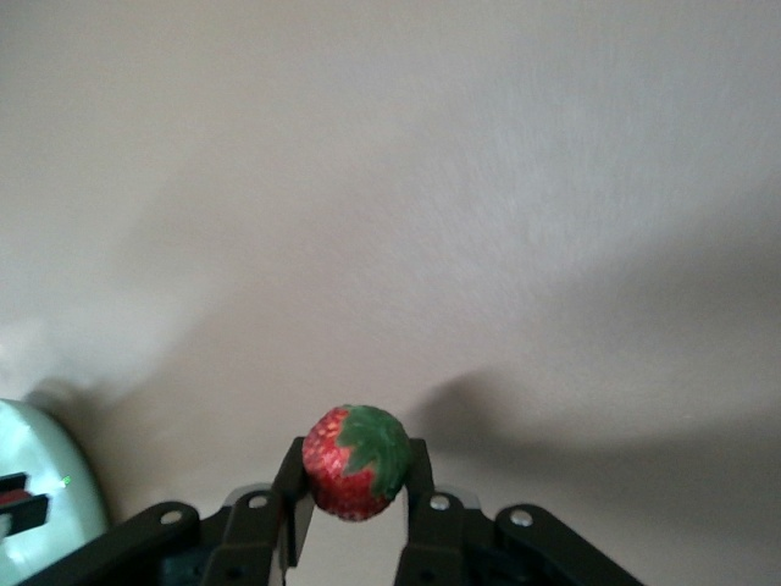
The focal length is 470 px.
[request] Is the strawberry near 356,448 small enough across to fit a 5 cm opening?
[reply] Yes.
